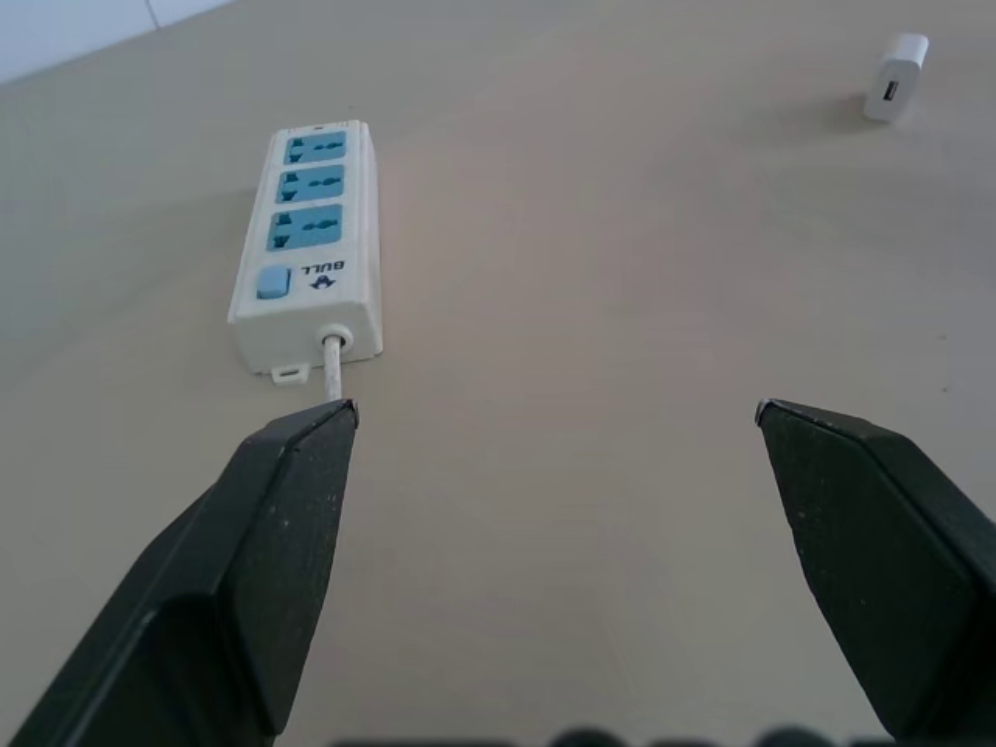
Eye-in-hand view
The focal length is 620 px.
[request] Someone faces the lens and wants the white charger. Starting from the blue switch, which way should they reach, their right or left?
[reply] left
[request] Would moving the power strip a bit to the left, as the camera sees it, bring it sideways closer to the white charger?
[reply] no
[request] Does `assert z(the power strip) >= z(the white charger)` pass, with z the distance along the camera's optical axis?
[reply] no
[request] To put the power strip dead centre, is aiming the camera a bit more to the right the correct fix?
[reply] no
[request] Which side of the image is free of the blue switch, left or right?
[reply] right
